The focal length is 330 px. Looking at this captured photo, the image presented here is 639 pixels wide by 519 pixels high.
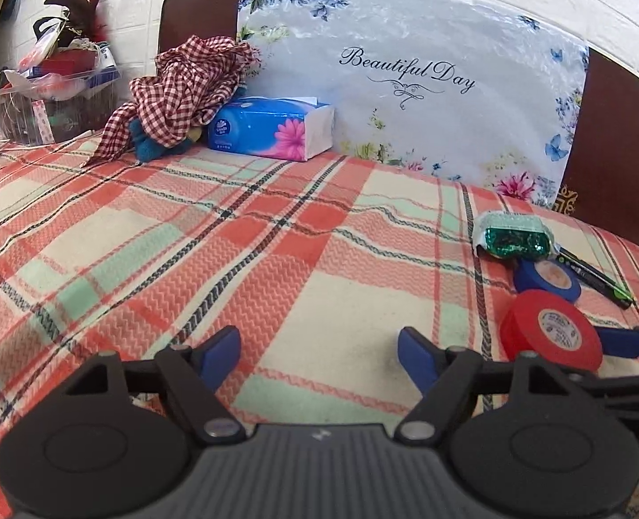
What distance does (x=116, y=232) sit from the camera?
215 mm

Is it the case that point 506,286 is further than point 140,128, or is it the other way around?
point 140,128

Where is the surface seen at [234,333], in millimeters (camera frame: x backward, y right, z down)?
(-135, -36, 32)

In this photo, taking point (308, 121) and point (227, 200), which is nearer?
point (227, 200)

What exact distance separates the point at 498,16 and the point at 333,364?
0.439 m

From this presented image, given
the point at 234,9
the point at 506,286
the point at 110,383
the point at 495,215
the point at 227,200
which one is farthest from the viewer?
the point at 234,9

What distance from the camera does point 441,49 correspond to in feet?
1.095

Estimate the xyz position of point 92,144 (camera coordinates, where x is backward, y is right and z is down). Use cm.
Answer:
(-38.1, -33.3, -16.7)

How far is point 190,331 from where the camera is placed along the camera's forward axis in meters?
0.157

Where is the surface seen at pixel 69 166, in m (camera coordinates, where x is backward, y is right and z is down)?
(-0.315, -0.313, -0.116)

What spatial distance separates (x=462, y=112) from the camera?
0.368 metres

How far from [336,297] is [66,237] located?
0.694ft

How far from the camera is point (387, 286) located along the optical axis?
0.669 feet

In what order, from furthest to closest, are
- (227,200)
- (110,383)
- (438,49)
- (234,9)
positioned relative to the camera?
(234,9) → (438,49) → (227,200) → (110,383)

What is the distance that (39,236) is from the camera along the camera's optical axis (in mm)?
199

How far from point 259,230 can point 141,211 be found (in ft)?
0.341

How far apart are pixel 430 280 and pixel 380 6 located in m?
0.355

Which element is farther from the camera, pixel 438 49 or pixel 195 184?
pixel 438 49

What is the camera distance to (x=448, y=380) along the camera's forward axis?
78 millimetres

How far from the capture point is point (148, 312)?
0.521 feet

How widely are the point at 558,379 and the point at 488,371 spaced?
23mm

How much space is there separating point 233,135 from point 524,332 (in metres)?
0.364

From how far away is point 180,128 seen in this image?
0.324 m
